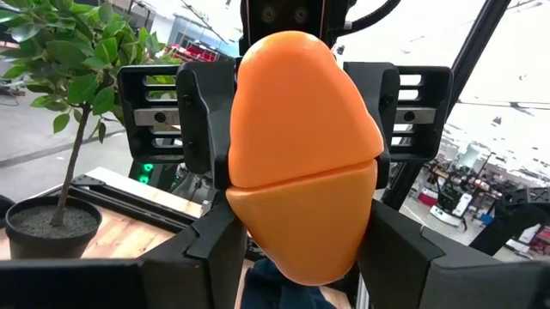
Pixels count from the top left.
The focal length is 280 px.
Looking through the camera, the spot at x=355, y=171 is about 76 millimetres away.
The actual distance between the spot at x=26, y=179 and the spot at x=272, y=85 is close to 2667 millimetres.
The distance between the lens and the spot at x=177, y=150 is 167 millimetres.
Straight-line distance, the spot at x=314, y=152 to the spot at x=355, y=171: 13 millimetres.
The spot at x=314, y=152 is at a depth of 75 millimetres.
